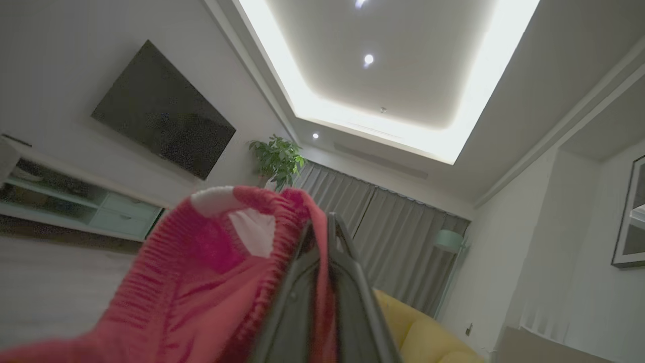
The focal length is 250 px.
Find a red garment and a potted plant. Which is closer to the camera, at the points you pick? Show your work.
Red garment: at (189, 260), depth ≈ 11.6 cm
Potted plant: at (280, 162), depth ≈ 341.3 cm
Compare the depths: 11.6 < 341.3
Closer: red garment
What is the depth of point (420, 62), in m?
2.041
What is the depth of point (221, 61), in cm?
248.6
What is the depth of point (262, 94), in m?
3.150
